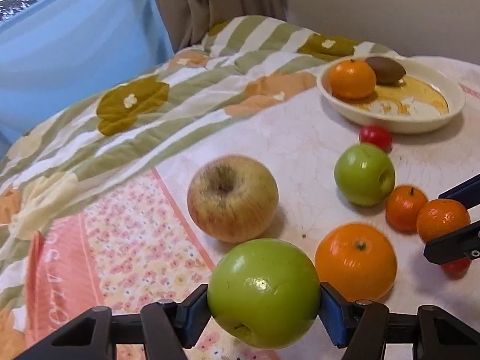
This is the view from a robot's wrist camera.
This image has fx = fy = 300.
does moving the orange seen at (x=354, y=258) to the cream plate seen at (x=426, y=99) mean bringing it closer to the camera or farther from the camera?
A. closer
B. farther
B

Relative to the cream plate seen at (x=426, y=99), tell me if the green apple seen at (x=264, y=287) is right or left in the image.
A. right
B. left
B

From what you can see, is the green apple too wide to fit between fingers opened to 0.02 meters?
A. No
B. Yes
B

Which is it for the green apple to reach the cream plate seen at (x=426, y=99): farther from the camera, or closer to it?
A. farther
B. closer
A

